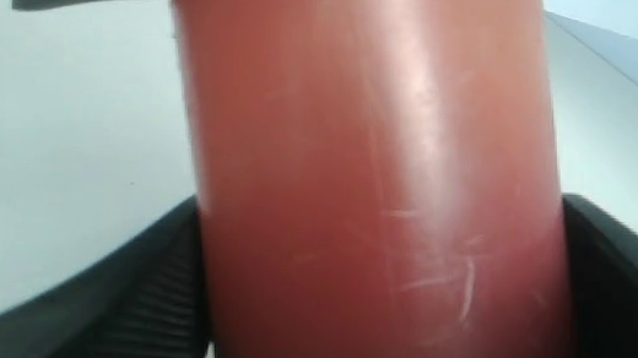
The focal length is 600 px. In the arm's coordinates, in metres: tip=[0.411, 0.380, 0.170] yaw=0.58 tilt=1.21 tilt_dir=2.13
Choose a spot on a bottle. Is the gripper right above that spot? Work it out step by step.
Bottle: at (372, 148)
Going straight down, the gripper lands at: (384, 268)
Gap right in the picture ≈ -0.006 m
Gap up in the picture ≈ -0.009 m (as if seen from straight overhead; perspective puts the point's pixel above the landing spot)
Picture right, in the arm's axes = (cos(yaw), sin(yaw)) = (cos(0.58), sin(0.58)) = (0.836, 0.548)
Picture up, in the arm's axes = (-sin(yaw), cos(yaw)) = (-0.548, 0.836)
Move = gap right * picture right + gap up * picture up = -0.006 * (0.836, 0.548) + (-0.009) * (-0.548, 0.836) = (0.000, -0.011) m
Goal = tip + move = (0.411, 0.380) + (0.000, -0.011) = (0.411, 0.369) m
Distance to move = sqrt(0.000^2 + (-0.011)^2) = 0.011 m
Lined up (within 0.02 m)? 0.011 < 0.02, so yes
